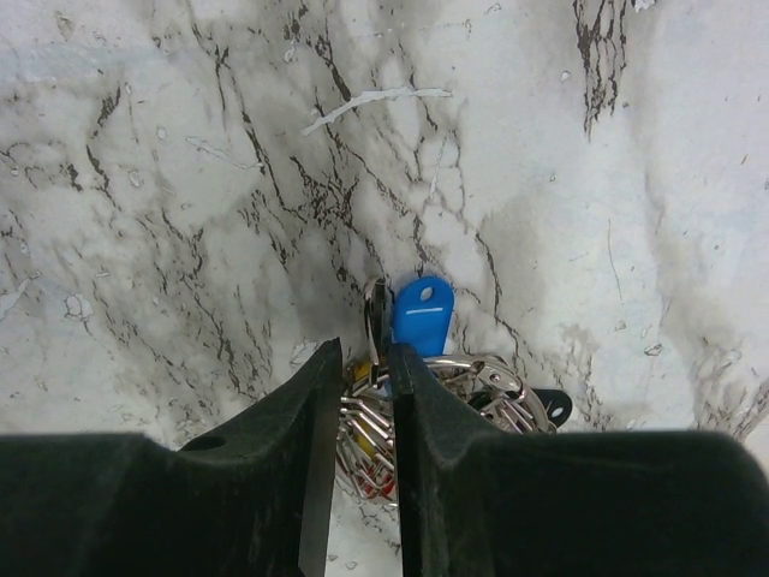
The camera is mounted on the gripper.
If your gaze crosses the photo side to side and lands on the black tag seen at (553, 408) earlier than the blue tag seen at (421, 313), which edge is it heading toward, left or right?
[A] right
[B] left
[B] left
If this photo were rotated 90 degrees clockwise, would the black tag seen at (553, 408) end up below or above the blue tag seen at (421, 313)?
[A] below
[B] above
[A] below
